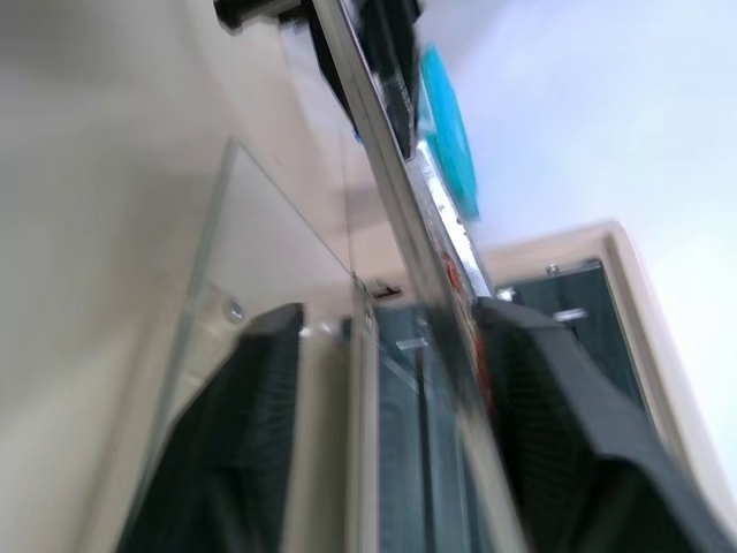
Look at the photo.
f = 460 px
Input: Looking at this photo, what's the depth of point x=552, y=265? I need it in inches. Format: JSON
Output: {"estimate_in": 11.3}
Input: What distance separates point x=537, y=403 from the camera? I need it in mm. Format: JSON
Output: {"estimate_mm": 67}
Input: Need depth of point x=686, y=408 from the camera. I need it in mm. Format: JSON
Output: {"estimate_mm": 204}
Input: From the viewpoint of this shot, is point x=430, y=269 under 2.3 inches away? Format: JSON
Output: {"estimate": false}
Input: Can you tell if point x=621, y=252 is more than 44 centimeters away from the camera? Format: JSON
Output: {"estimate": false}
